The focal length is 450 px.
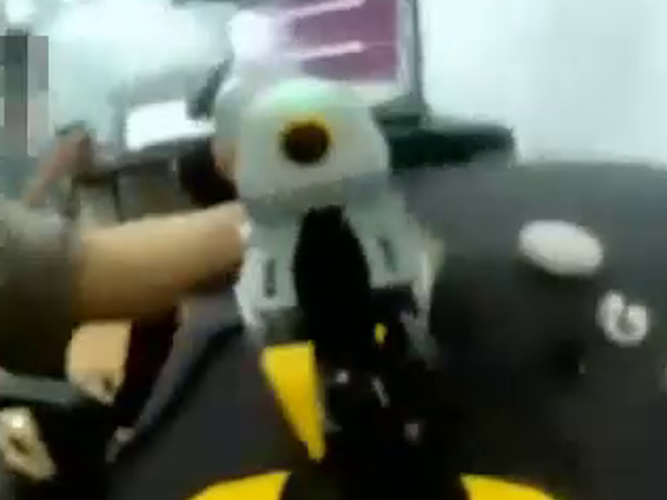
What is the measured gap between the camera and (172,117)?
2.18 m

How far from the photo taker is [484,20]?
52.47 inches

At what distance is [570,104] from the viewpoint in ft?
3.10

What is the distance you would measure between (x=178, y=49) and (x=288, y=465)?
106.56 inches

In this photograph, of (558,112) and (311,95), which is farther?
(558,112)

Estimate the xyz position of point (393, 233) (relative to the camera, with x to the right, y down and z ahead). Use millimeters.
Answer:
(29, -8, 216)

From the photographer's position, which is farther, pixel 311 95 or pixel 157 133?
pixel 157 133

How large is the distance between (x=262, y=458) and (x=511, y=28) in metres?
1.37

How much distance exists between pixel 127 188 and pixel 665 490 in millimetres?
2593

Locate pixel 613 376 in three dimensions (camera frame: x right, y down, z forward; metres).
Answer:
(0.125, 0.056, 0.167)

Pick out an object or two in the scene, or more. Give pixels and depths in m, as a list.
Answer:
- oval case (560, 247): 0.264 m

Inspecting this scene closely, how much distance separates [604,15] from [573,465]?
3.127 feet

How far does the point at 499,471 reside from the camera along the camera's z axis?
133 mm

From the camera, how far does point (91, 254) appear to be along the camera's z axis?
0.34 meters

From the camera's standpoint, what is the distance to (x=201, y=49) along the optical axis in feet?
7.74

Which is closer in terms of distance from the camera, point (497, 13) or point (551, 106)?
point (551, 106)

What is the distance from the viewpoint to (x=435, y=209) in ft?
1.50

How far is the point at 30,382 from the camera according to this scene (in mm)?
451
